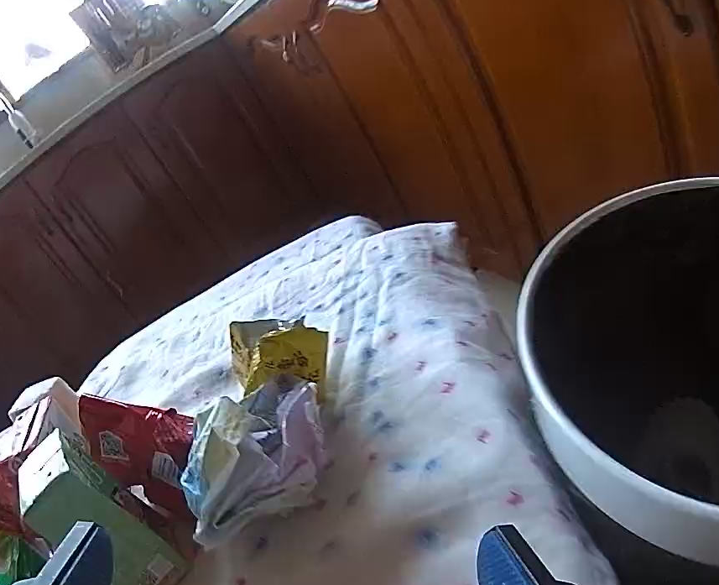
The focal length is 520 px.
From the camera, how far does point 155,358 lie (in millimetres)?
395

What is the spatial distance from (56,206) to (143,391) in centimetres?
119.6

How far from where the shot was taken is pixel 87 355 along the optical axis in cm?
142.6

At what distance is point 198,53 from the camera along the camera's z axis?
4.423ft

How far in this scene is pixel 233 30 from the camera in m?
1.259

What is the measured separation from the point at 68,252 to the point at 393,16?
1116mm

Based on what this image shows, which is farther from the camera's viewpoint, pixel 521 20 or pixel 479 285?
pixel 521 20

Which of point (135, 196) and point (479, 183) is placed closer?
point (479, 183)

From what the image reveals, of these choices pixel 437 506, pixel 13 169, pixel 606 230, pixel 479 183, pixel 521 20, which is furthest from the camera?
pixel 13 169

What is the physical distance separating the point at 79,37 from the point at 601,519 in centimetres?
208.6

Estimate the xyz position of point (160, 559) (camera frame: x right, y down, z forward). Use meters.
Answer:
(-0.088, 0.118, 0.196)

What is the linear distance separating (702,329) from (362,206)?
117.7 cm

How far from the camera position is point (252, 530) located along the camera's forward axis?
0.210m

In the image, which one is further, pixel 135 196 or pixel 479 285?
pixel 135 196

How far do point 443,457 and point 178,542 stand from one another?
5.18 inches

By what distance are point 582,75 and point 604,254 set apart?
15.11 inches

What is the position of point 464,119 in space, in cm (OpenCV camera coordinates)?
(16.8, -27.5, 77.4)

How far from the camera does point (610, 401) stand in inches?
10.22

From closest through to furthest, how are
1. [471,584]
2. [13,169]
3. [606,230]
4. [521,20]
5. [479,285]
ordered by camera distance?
[471,584] → [606,230] → [479,285] → [521,20] → [13,169]

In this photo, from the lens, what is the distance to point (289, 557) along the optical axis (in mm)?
188

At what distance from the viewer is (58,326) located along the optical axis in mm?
1364

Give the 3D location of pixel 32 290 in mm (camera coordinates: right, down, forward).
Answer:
(-950, -40, 1303)

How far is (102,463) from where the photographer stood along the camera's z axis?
0.714 ft
